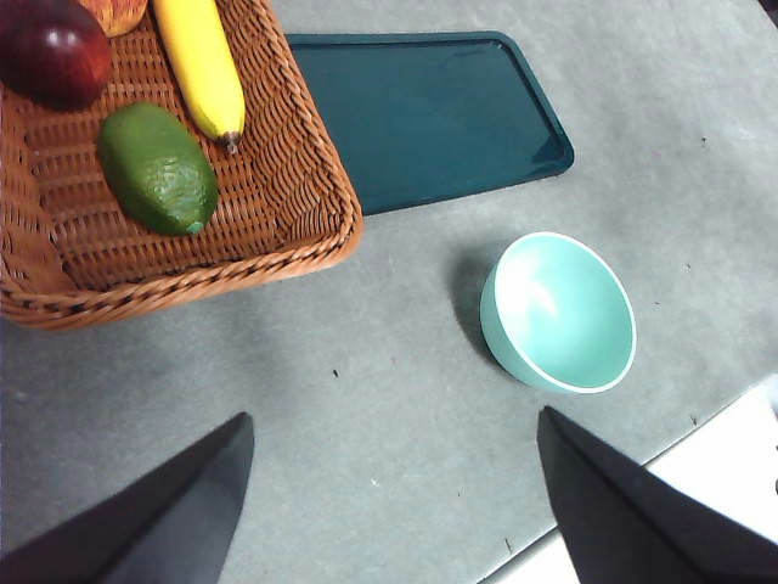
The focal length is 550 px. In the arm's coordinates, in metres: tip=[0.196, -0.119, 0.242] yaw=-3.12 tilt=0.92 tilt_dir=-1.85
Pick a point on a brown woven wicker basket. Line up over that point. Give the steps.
Brown woven wicker basket: pixel (293, 232)
Going straight down, the gripper lands at: (254, 529)
Gap right in the picture ≈ 0.000 m
Gap up in the picture ≈ 0.180 m
Picture right, in the arm's axes = (cos(yaw), sin(yaw)) = (cos(-3.12), sin(-3.12)) = (-1.000, -0.022)
Picture up, in the arm's axes = (-sin(yaw), cos(yaw)) = (0.022, -1.000)
Move = gap right × picture right + gap up × picture up = 0.000 × (-1.000, -0.022) + 0.180 × (0.022, -1.000) = (0.004, -0.180) m
Goal = tip + move = (0.196, -0.119) + (0.004, -0.180) = (0.200, -0.299) m
Distance to move = √(0.004² + (-0.180)²) = 0.180 m
Lined up before moving (within 0.02 m)? 0.180 ≥ 0.02, so no
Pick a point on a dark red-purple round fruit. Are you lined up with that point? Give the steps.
Dark red-purple round fruit: pixel (51, 49)
Going straight down, the gripper lands at: (254, 529)
Gap right in the picture ≈ -0.148 m
Gap up in the picture ≈ 0.228 m
Picture right, in the arm's axes = (cos(yaw), sin(yaw)) = (cos(-3.12), sin(-3.12)) = (-1.000, -0.022)
Picture up, in the arm's axes = (-sin(yaw), cos(yaw)) = (0.022, -1.000)
Move = gap right × picture right + gap up × picture up = -0.148 × (-1.000, -0.022) + 0.228 × (0.022, -1.000) = (0.153, -0.225) m
Goal = tip + move = (0.196, -0.119) + (0.153, -0.225) = (0.349, -0.344) m
Distance to move = √(0.153² + (-0.225)²) = 0.272 m
Lined up (within 0.02 m)? 0.272 ≥ 0.02, so no
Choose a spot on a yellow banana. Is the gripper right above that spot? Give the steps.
Yellow banana: pixel (199, 63)
Going straight down, the gripper lands at: (254, 529)
Gap right in the picture ≈ -0.075 m
Gap up in the picture ≈ 0.267 m
Picture right, in the arm's axes = (cos(yaw), sin(yaw)) = (cos(-3.12), sin(-3.12)) = (-1.000, -0.022)
Picture up, in the arm's axes = (-sin(yaw), cos(yaw)) = (0.022, -1.000)
Move = gap right × picture right + gap up × picture up = -0.075 × (-1.000, -0.022) + 0.267 × (0.022, -1.000) = (0.081, -0.265) m
Goal = tip + move = (0.196, -0.119) + (0.081, -0.265) = (0.277, -0.384) m
Distance to move = √(0.081² + (-0.265)²) = 0.277 m
Lined up (within 0.02 m)? 0.277 ≥ 0.02, so no
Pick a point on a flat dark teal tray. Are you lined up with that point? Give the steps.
Flat dark teal tray: pixel (427, 112)
Going straight down, the gripper lands at: (254, 529)
Gap right in the picture ≈ 0.107 m
Gap up in the picture ≈ 0.343 m
Picture right, in the arm's axes = (cos(yaw), sin(yaw)) = (cos(-3.12), sin(-3.12)) = (-1.000, -0.022)
Picture up, in the arm's axes = (-sin(yaw), cos(yaw)) = (0.022, -1.000)
Move = gap right × picture right + gap up × picture up = 0.107 × (-1.000, -0.022) + 0.343 × (0.022, -1.000) = (-0.099, -0.345) m
Goal = tip + move = (0.196, -0.119) + (-0.099, -0.345) = (0.097, -0.464) m
Distance to move = √((-0.099)² + (-0.345)²) = 0.359 m
Lined up (within 0.02 m)? 0.359 ≥ 0.02, so no
